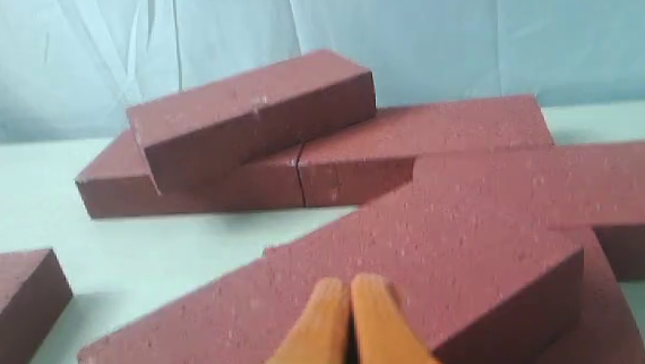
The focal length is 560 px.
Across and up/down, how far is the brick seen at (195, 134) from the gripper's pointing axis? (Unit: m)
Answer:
It's 0.141 m to the left and 0.076 m down.
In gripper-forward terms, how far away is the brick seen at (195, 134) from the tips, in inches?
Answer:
That'd be 15.3 in.
